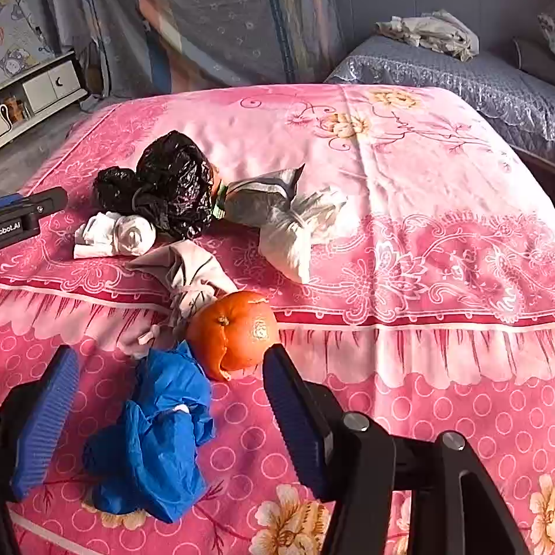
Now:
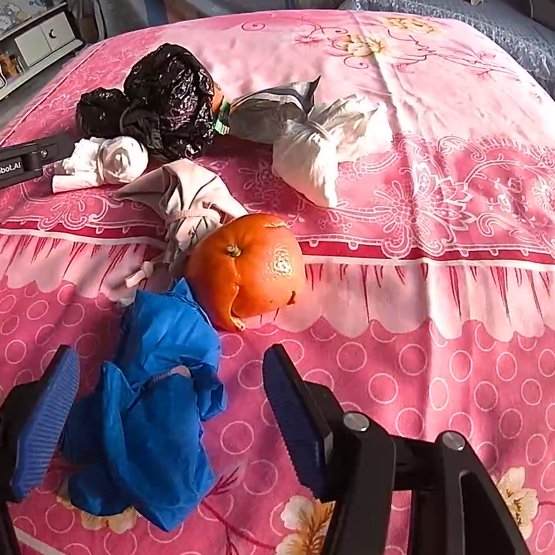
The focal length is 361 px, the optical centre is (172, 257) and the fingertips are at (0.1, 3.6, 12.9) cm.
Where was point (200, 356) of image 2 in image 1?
[196, 398]
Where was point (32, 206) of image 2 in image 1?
[54, 268]
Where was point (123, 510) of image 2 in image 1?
[135, 511]
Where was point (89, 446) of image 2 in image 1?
[109, 463]
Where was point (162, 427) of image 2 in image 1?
[169, 447]
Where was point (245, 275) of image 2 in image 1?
[231, 339]
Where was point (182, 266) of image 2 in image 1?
[183, 330]
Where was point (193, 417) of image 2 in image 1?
[191, 441]
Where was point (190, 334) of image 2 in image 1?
[189, 382]
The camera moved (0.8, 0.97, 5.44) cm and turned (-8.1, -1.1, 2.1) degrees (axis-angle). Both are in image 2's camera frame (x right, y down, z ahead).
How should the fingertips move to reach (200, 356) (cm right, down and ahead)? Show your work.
Match in image 1: (196, 398)
Lens distortion: too large to triangulate
Depth by eye ~ 14.1 cm
Right of the camera = (x - centre x) * depth / focal length = (200 - 172) * 14.1 / 361 = 1.1 cm
Down from the camera = (y - centre y) * depth / focal length = (356 - 257) * 14.1 / 361 = 3.9 cm
Offset = (right, down, depth) - fingertips = (1.1, 3.9, 14.1) - (0.1, 3.6, 12.9) = (1.0, 0.3, 1.2) cm
Would the fingertips close on that exact spot? maybe
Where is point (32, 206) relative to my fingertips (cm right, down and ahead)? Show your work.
Match in image 1: (54, 268)
Lens distortion: too large to triangulate
Depth by eye ~ 27.9 cm
Right of the camera ~ -11.6 cm
Down from the camera ~ -4.2 cm
Offset = (right, down, depth) - fingertips = (-11.6, -4.2, 27.9) - (0.1, 3.6, 12.9) = (-11.7, -7.8, 15.0) cm
Would the fingertips close on that exact spot? no
